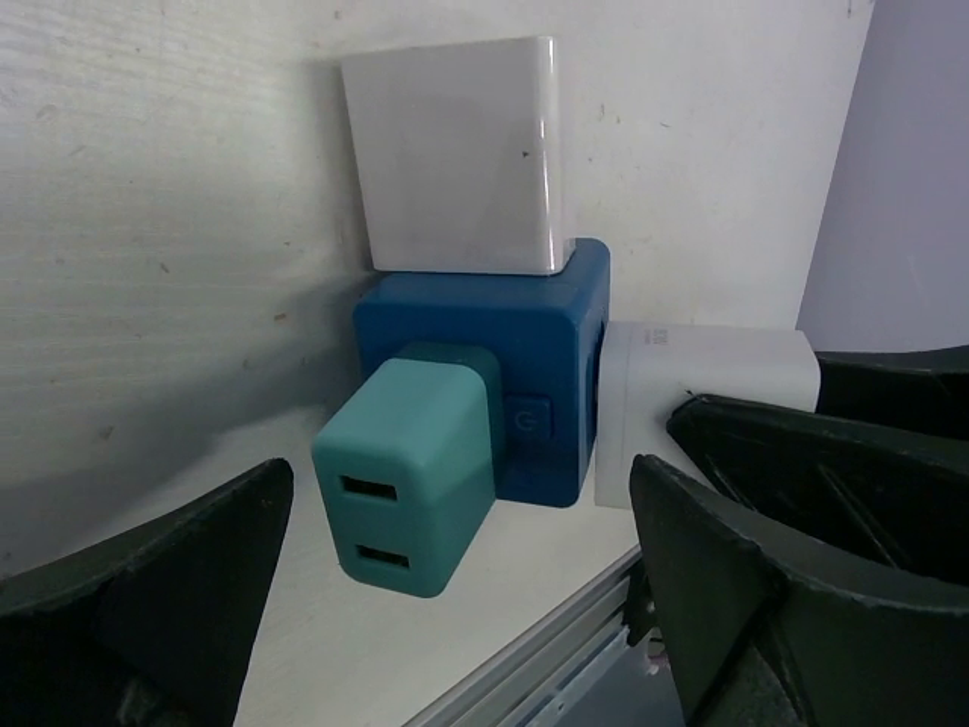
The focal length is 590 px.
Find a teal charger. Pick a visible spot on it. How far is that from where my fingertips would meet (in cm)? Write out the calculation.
Where the fingertips would meet: pixel (461, 466), depth: about 14.8 cm
Teal charger: pixel (409, 458), depth: about 11.2 cm
Ahead = object depth - fingertip depth = 11.2 - 14.8 = -3.6 cm
Right of the fingertips: about -0.8 cm
Down from the fingertips: about -0.7 cm
Distance = sqrt(ahead^2 + right^2 + down^2) = sqrt((-3.6)^2 + (-0.8)^2 + (-0.7)^2) = 3.8 cm
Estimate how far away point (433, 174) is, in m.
0.15
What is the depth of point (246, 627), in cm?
11.9
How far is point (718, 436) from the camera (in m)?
0.15
